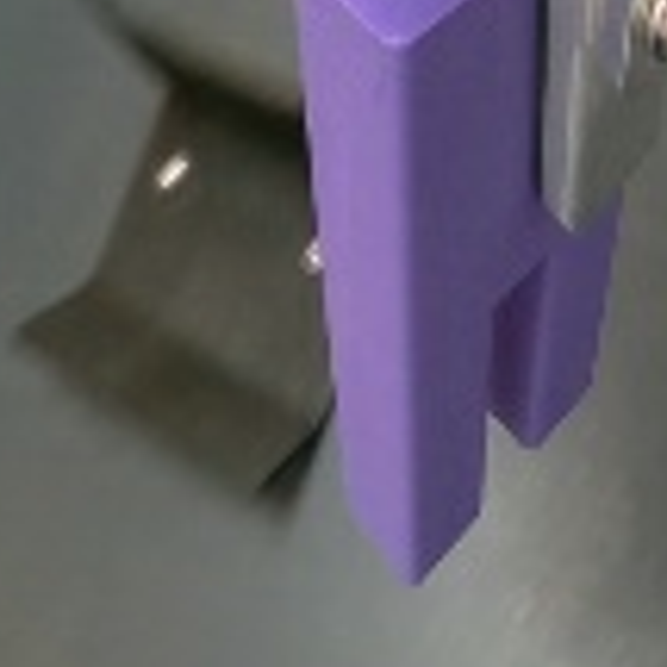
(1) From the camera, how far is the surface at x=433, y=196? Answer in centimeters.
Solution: 12.8 centimeters from the camera.
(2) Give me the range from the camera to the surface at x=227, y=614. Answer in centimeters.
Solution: 38.8 centimeters from the camera.
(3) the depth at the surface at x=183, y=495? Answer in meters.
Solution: 0.405 meters from the camera.
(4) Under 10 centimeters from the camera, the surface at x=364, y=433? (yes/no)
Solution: no
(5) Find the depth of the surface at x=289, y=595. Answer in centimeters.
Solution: 38.0 centimeters from the camera.
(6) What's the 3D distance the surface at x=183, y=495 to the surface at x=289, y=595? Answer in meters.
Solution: roughly 0.056 meters
